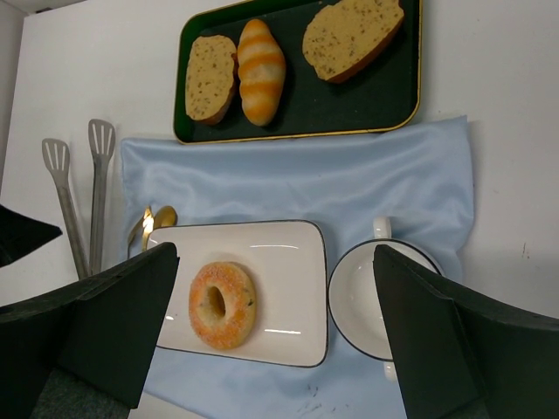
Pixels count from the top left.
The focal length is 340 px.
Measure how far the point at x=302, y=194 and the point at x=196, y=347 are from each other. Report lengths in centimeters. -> Straight line: 23 cm.
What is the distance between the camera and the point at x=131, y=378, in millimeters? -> Depth: 109 mm.
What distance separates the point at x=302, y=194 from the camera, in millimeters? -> Its depth is about 389 mm.
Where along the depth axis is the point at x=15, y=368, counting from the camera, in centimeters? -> The depth is 6 cm.
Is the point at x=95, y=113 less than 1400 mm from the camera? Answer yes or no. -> yes
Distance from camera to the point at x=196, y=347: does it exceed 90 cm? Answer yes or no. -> no
